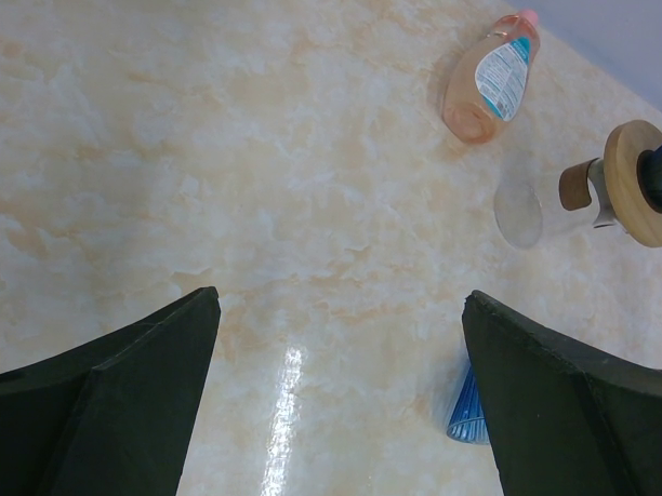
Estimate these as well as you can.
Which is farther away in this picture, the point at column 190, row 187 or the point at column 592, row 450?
The point at column 190, row 187
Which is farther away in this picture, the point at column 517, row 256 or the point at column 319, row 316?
The point at column 517, row 256
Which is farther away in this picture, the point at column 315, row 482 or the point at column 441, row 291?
The point at column 441, row 291
